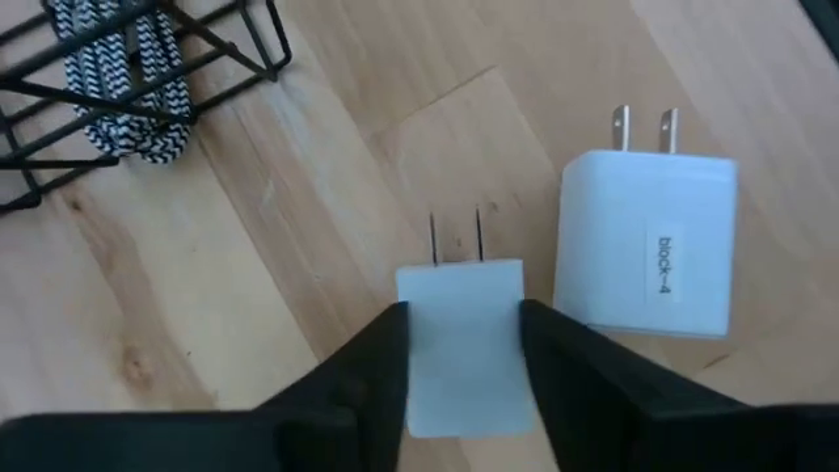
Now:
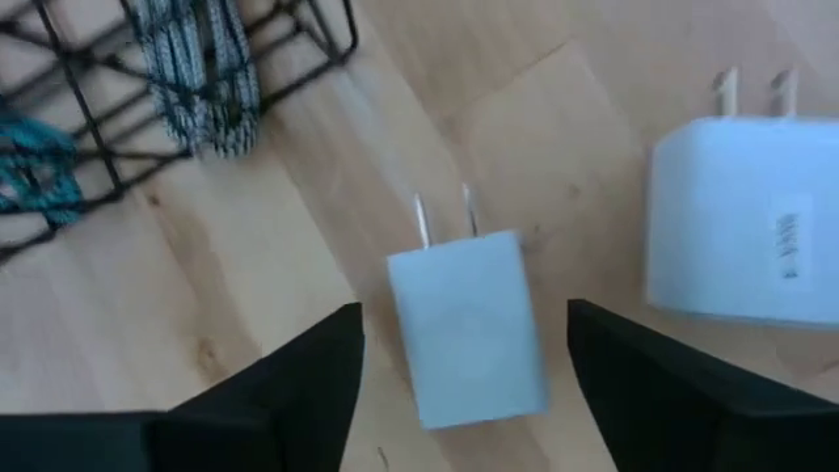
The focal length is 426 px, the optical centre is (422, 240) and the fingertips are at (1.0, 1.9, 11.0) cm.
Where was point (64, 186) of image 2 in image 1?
out of view
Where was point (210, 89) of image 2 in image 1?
[136, 101]
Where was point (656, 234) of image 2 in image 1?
[563, 249]
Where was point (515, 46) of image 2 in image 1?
[442, 70]
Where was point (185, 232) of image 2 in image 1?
[108, 238]
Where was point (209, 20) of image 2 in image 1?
[137, 31]
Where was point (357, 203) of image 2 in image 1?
[288, 212]
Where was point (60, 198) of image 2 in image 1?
out of view
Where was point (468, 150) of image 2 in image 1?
[396, 165]
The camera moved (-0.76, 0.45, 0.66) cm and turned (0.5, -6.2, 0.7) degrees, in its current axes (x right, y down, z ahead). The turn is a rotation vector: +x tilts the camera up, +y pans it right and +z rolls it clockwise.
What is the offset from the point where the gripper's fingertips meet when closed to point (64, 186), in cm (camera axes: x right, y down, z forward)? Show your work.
Same point in image 1: out of view, so can't triangulate
Estimated depth ~ 13.5 cm
Right of the camera ~ -11.5 cm
Down from the camera ~ -1.7 cm
Offset = (right, down, depth) - fingertips = (-11.5, -1.7, 13.5) - (1.0, 1.9, 11.0) = (-12.5, -3.6, 2.5) cm
Would closing now pinch that exact spot? no
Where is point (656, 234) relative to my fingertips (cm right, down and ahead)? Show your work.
Same point in image 1: (563, 249)
Lens distortion: small
Corrected for the turn = (563, 249) rotated by (-0.5, 6.2, -0.7) degrees = (616, 251)
Parallax in x = 616 - 656 = -40 px
Pixels from centre = 616 - 422 = 194 px
Depth = (focal length * move right - pixels from centre * move ahead) / parallax = (426 * (-0.76) - 194 * 0.66) / (-40) = (-323.76 - 128.04) / (-40) = -451.8 / (-40) = 11.3 cm
Right of the camera = (x - centre x) * depth / focal length = (656 - 422) * 11.3 / 426 = 6.2 cm
Down from the camera = (y - centre y) * depth / focal length = (234 - 240) * 11.3 / 426 = -0.2 cm
Offset = (right, down, depth) - fingertips = (6.2, -0.2, 11.3) - (1.0, 1.9, 11.0) = (5.2, -2.1, 0.3) cm
Would closing now pinch that exact spot? no
